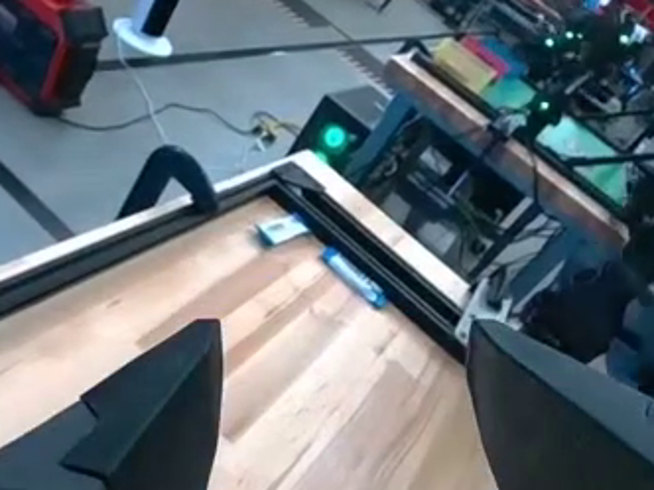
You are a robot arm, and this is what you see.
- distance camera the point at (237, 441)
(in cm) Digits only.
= 49.6
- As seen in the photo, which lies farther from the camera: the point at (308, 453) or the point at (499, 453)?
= point at (308, 453)
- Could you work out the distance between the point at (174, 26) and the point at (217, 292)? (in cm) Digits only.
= 311.5
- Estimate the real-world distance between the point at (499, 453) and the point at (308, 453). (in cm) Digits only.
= 45.8
